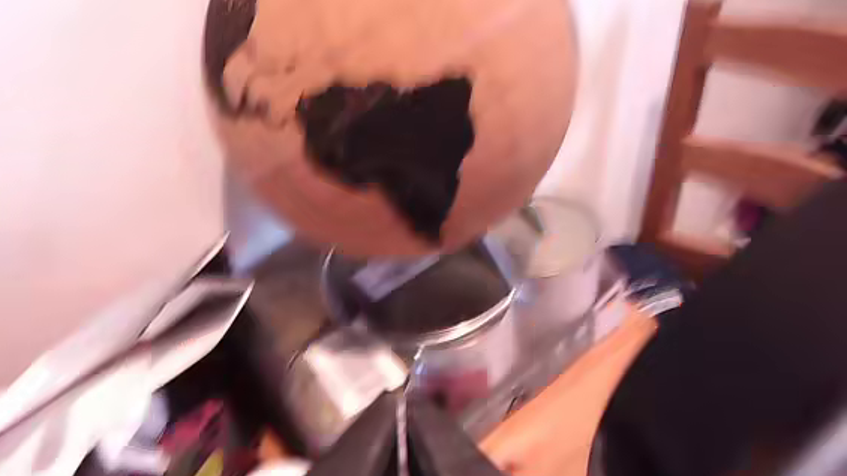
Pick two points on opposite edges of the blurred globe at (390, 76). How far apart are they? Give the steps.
True span ~ 21.1 cm
Edge pixels: (204, 76), (576, 76)
Apparent span = 576 - 204 = 372 px
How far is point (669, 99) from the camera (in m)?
0.77
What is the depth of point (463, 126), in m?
0.36
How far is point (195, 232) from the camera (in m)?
0.60
